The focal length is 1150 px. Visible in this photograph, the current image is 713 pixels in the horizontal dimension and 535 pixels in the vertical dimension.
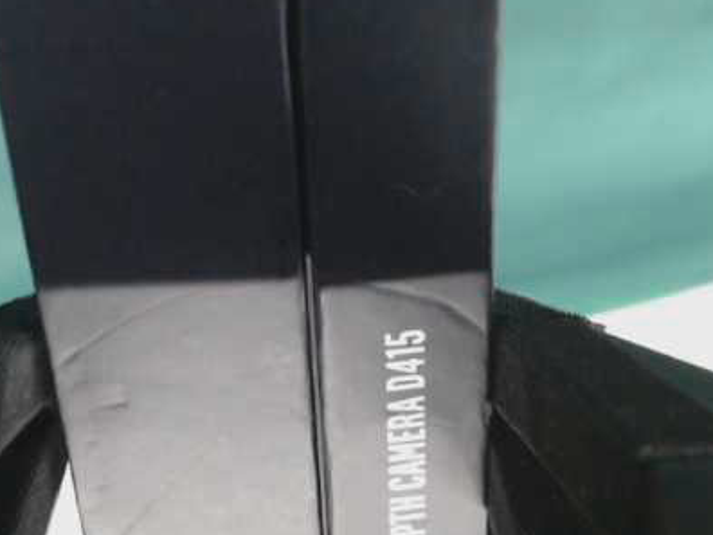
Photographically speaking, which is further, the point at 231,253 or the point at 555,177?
the point at 555,177

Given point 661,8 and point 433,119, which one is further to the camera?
point 661,8

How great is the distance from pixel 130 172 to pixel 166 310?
0.057 feet

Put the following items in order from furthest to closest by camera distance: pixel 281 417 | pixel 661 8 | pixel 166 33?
1. pixel 661 8
2. pixel 281 417
3. pixel 166 33

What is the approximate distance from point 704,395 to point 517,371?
0.088 feet

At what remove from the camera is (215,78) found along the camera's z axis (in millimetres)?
120

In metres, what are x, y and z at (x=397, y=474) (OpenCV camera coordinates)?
(0.005, 0.026, 0.144)

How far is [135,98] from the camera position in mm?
120

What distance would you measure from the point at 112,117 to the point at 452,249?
0.134 ft

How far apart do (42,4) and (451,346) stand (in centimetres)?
6.1

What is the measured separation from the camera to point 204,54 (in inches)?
4.67

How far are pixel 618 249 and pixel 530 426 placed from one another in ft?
1.299

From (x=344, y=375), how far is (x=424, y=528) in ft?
0.083

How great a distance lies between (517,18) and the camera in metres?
0.446

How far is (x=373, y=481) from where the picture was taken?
0.475 feet

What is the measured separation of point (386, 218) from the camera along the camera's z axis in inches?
5.08

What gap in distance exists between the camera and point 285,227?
0.422 feet

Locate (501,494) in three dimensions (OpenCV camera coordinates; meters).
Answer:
(0.018, 0.028, 0.143)

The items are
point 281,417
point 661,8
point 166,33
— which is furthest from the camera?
point 661,8

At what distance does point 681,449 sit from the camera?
98mm

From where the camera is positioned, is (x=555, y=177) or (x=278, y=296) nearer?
(x=278, y=296)

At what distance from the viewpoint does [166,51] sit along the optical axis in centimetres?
11.8

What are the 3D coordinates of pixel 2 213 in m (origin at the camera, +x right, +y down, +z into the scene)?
(-0.139, -0.021, 0.444)
